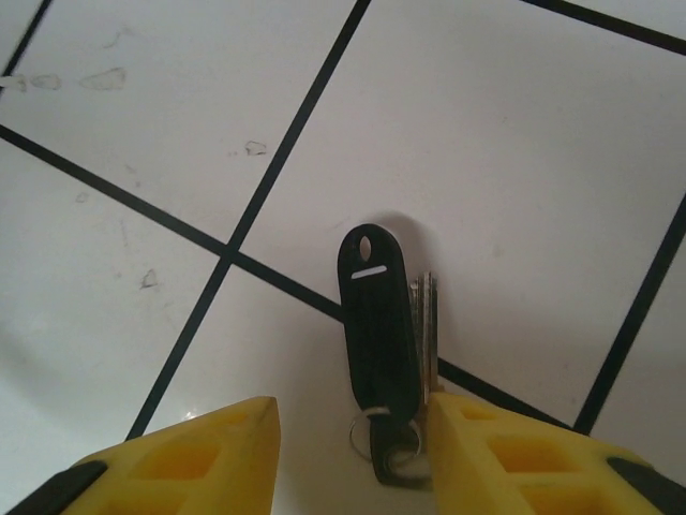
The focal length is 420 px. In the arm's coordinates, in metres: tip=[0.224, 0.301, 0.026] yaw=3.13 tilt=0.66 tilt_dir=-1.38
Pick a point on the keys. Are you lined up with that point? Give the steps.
Keys: at (377, 322)
Where the gripper would land, going straight down: (359, 409)
Gap right in the picture: about 0.006 m
Gap up in the picture: about 0.021 m
Picture right, in the arm's axes = (cos(yaw), sin(yaw)) = (cos(3.13), sin(3.13)) = (-1.000, 0.012)
Picture up, in the arm's axes = (-sin(yaw), cos(yaw)) = (-0.012, -1.000)
Move = gap right * picture right + gap up * picture up = 0.006 * (-1.000, 0.012) + 0.021 * (-0.012, -1.000) = (-0.006, -0.021) m
Goal = tip + move = (0.224, 0.301) + (-0.006, -0.021) = (0.218, 0.280) m
Distance to move = sqrt((-0.006)^2 + (-0.021)^2) = 0.022 m
Lined up (within 0.02 m)? 0.022 >= 0.02, so no
